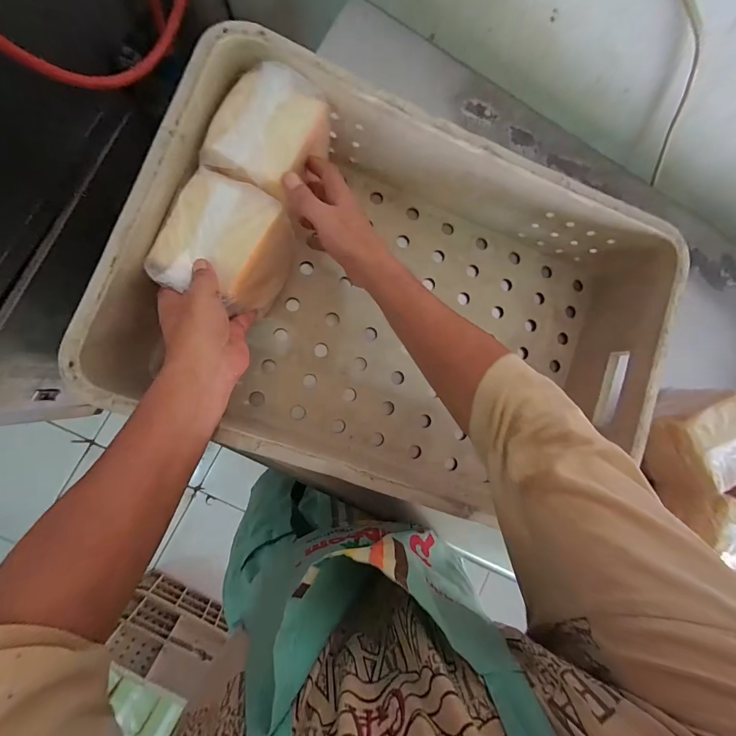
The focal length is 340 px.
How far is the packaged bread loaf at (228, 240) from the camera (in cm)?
40.0
